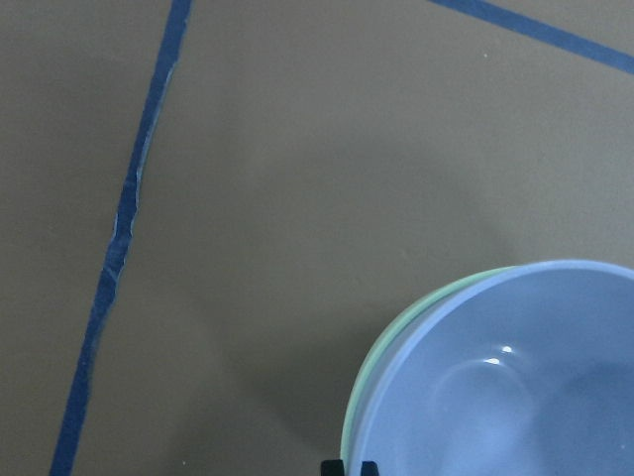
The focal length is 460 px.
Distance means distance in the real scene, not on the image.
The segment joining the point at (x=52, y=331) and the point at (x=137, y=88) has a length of 120 millimeters.
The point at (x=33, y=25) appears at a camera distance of 210 millimeters.
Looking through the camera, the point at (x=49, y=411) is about 215 millimeters away.
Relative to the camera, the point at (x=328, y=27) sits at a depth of 228 millimeters.
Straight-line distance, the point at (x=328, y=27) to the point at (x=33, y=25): 138 millimeters.
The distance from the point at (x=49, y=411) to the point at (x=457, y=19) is 278 millimeters.
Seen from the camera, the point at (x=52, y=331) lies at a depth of 214 millimeters.
